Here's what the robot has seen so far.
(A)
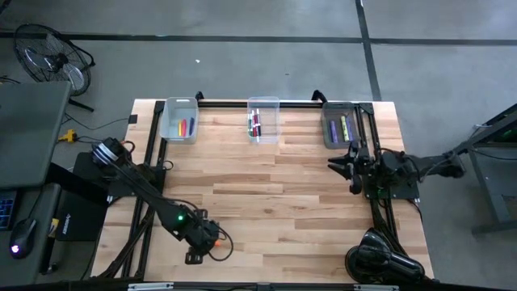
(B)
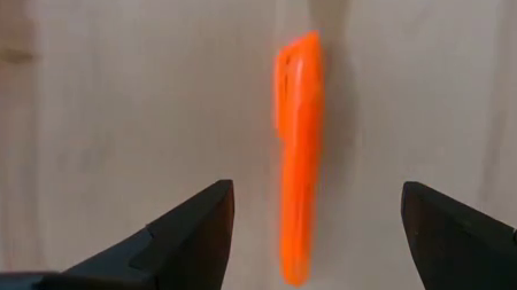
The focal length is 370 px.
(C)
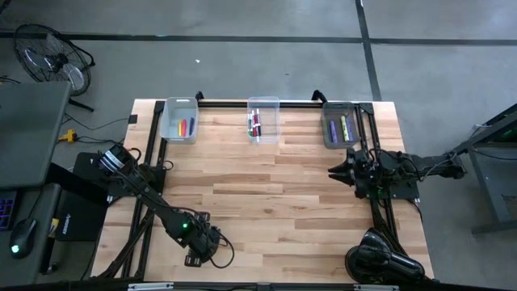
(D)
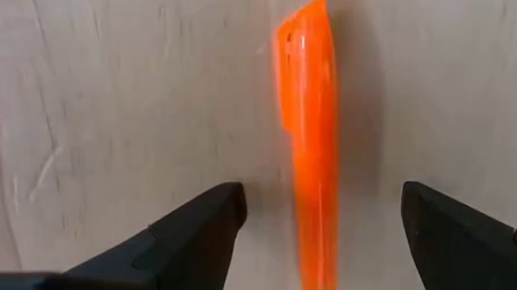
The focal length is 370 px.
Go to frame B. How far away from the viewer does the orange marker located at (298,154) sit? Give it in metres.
0.12
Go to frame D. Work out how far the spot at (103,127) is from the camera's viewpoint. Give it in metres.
0.08
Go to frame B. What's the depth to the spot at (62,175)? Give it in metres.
0.13
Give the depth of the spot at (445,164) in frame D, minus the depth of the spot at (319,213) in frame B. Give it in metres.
-0.06
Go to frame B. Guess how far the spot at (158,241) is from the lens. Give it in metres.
0.07
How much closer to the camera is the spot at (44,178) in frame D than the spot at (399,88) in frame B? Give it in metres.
0.05
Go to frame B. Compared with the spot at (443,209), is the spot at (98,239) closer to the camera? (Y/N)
N
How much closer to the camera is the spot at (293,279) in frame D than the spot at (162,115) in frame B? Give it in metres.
0.03
